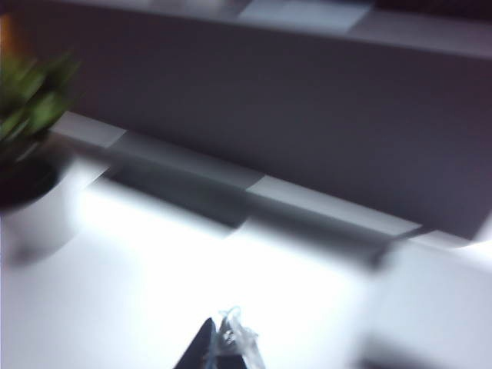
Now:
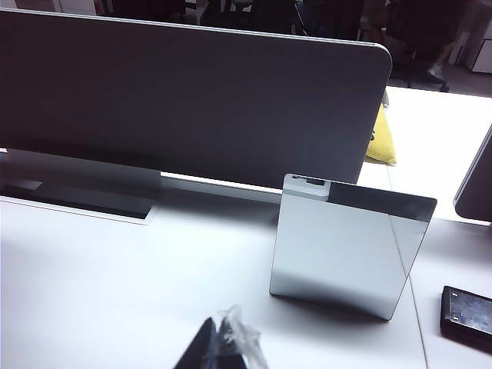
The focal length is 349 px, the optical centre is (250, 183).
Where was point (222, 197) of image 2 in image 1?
[320, 220]
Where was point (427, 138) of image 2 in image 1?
out of view
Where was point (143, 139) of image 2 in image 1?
[245, 145]
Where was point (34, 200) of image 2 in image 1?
[138, 191]
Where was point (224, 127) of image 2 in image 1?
[334, 147]
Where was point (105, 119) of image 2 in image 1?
[211, 121]
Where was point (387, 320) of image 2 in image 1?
out of view
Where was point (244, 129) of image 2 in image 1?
[358, 152]
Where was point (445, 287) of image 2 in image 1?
out of view
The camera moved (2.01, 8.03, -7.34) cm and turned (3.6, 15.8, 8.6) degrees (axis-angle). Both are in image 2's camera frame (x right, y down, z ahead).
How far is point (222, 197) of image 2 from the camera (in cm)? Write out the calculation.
In image 1: (320, 220)
Lens distortion: small
Corrected for the turn = (320, 220) rotated by (-3.6, -15.8, -8.6) degrees = (230, 238)
Shift in y = 238 - 197 = 41 px
Pixels from centre = 238 - 183 = 55 px
Depth = (focal length * move down - pixels from centre * move ahead) / shift = (349 * 8.03 - 55 * (-7.34)) / 41 = (2802.47 - (-403.7)) / 41 = 3206.17 / 41 = 78.2 cm
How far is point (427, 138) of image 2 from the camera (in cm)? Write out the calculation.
In image 1: out of view, so can't triangulate
Estimated depth ~ 104.4 cm
